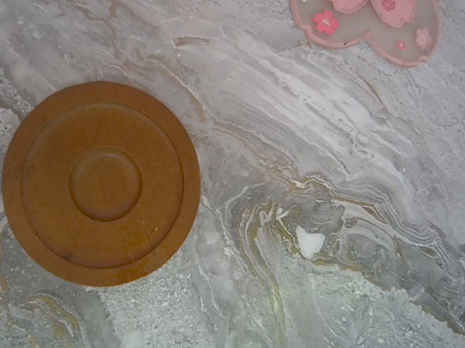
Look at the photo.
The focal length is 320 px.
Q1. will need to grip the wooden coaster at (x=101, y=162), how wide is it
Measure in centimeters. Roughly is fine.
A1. Approximately 11 cm

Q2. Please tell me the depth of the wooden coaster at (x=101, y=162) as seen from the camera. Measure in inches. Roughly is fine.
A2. Approximately 7 in

